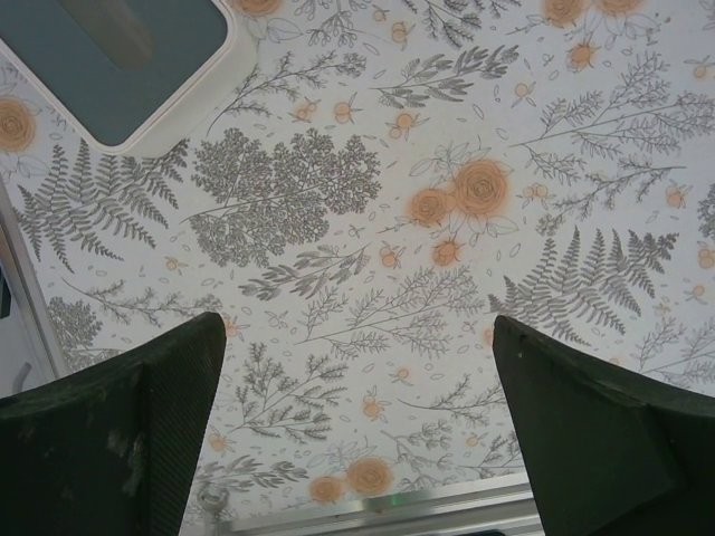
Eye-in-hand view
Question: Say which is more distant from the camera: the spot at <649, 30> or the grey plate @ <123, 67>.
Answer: the spot at <649, 30>

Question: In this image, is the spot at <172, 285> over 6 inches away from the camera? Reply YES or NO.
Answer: YES

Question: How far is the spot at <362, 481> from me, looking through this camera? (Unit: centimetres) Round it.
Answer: ~39 centimetres

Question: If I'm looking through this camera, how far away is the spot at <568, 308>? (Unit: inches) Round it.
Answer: ~14 inches

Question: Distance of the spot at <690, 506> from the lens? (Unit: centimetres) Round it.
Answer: ~7 centimetres

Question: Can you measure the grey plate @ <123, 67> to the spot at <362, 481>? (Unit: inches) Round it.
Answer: ~15 inches

